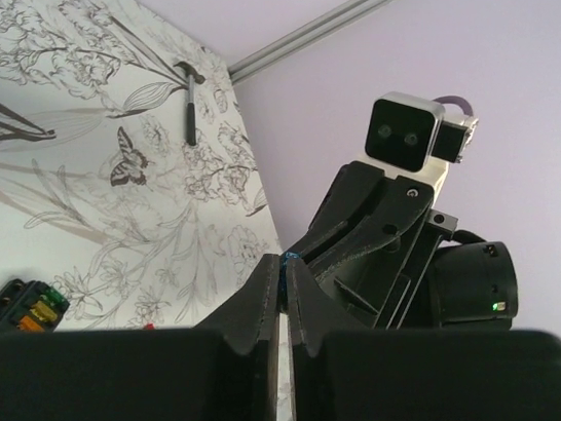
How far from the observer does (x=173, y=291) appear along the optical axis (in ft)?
1.628

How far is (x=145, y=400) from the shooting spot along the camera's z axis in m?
0.032

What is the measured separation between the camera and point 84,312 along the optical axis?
1.254 feet

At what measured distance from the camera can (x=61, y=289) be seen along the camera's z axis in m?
0.370

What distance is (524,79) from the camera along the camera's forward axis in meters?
0.742

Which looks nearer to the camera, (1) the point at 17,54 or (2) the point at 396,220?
(2) the point at 396,220

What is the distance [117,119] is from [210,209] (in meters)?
0.191

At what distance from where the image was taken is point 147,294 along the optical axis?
1.508 feet

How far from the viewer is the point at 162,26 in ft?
2.277

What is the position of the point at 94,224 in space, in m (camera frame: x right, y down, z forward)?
(-0.197, 0.015, 0.427)

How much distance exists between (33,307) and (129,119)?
0.987ft

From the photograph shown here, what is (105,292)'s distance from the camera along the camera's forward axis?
411 mm

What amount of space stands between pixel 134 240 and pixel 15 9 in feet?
0.908

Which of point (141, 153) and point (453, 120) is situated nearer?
point (453, 120)

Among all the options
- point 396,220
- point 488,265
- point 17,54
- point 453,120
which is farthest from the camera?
point 17,54

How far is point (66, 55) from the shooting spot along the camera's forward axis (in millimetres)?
476

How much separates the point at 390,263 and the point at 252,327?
150 millimetres

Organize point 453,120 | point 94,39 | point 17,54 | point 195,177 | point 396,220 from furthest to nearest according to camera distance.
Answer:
1. point 195,177
2. point 94,39
3. point 17,54
4. point 453,120
5. point 396,220

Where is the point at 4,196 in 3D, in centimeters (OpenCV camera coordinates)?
(-24.1, -1.2, 35.3)

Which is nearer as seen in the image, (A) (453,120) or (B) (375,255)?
(B) (375,255)

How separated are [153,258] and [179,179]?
0.146 m

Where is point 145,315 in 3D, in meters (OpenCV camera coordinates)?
(-0.150, 0.117, 0.445)

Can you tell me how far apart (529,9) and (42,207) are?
0.863 m
